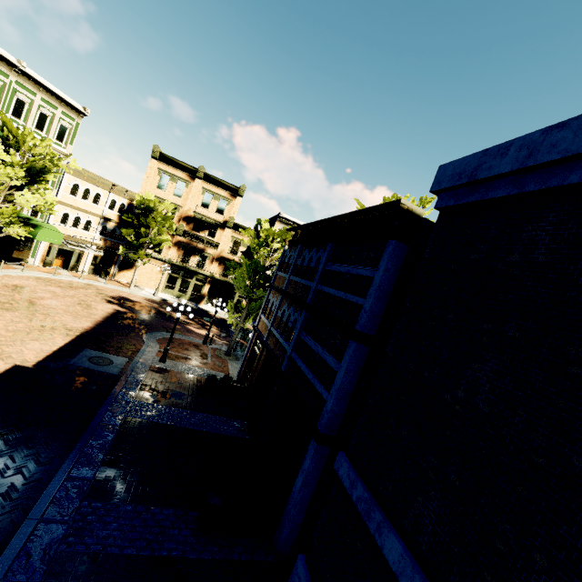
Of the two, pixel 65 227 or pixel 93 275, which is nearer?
pixel 65 227

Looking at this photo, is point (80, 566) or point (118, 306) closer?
point (80, 566)

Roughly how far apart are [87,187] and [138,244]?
21.6 ft

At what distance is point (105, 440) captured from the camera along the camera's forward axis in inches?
364

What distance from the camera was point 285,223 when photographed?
3781 centimetres

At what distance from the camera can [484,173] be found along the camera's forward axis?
5352 mm

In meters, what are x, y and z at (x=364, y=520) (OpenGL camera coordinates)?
(1.40, -4.39, -5.57)

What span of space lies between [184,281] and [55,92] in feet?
64.6

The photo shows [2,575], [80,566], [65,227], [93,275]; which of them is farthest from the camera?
[93,275]

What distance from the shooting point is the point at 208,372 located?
17234mm

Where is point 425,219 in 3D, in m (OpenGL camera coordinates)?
(3.36, 1.79, -7.30)

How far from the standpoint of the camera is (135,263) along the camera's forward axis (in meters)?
33.3

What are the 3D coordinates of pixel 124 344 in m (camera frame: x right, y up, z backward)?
(-9.81, -3.13, -17.11)

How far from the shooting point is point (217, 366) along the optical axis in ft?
61.6

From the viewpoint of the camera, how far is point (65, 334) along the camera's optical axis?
1562 centimetres

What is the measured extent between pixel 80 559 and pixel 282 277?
42.4ft

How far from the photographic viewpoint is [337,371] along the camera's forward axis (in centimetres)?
803

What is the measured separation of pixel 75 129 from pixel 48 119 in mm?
2071

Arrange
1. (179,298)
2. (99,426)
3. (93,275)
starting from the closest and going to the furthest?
(99,426) → (93,275) → (179,298)

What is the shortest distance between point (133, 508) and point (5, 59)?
28.5 m

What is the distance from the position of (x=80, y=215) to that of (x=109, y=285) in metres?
7.15

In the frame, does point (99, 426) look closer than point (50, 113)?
Yes

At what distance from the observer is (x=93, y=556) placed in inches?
240
